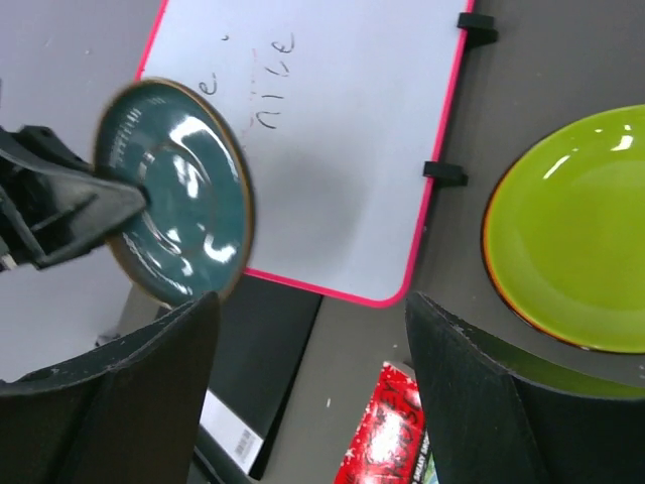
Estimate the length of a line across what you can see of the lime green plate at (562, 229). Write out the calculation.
True size: about 14.2 cm
Opposite edges: (563, 128), (563, 339)
Size in the image = 339 - 128 = 211 px
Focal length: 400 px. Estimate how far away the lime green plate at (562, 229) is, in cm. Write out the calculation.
Depth = focal length * true size / size in the image = 400 * 14.2 / 211 = 26.9 cm
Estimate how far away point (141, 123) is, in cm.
23.7
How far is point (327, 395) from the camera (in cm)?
37.8
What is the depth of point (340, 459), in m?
0.35
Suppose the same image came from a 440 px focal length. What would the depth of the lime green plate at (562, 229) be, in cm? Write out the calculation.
Depth = focal length * true size / size in the image = 440 * 14.2 / 211 = 29.6 cm
